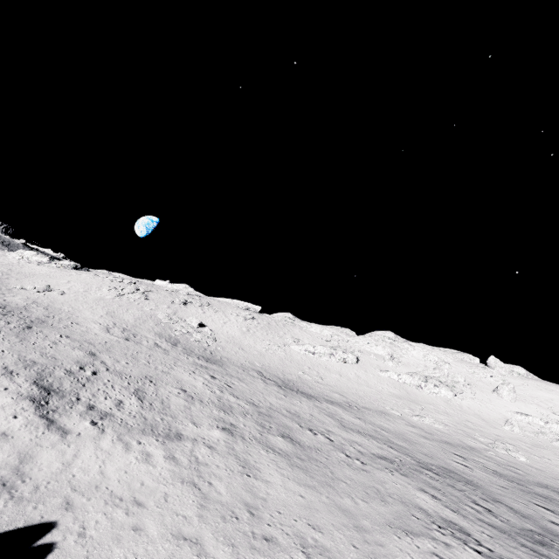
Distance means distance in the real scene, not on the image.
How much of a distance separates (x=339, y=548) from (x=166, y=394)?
1417 centimetres

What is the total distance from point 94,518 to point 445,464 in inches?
924

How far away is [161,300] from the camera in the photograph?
50.5 meters

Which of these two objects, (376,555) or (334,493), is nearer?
(376,555)

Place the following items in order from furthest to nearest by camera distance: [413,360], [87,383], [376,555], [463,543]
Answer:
[413,360] → [87,383] → [463,543] → [376,555]

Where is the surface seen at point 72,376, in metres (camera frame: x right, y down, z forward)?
(-13.26, 6.22, 17.86)

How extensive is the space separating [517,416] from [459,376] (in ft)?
33.2

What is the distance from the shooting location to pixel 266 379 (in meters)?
33.6

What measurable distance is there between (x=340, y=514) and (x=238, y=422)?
854cm

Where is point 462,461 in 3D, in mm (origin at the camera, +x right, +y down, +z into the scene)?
(15825, 15749, 24172)

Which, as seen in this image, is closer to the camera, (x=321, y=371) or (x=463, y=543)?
(x=463, y=543)

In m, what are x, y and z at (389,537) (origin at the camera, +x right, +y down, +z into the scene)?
(4.17, 9.83, 10.64)

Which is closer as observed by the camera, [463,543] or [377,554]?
[377,554]

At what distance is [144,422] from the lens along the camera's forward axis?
15.3 meters

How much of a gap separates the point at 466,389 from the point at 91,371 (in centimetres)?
5386

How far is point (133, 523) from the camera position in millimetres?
8930

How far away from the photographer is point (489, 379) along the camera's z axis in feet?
169

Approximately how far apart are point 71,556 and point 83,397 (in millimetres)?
10280

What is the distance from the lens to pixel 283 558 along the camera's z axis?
8.77 m

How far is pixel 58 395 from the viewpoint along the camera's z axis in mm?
15469

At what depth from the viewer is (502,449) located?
30.5 metres

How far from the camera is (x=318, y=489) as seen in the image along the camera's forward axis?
1297 cm

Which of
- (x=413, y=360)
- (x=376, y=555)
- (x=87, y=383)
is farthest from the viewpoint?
(x=413, y=360)
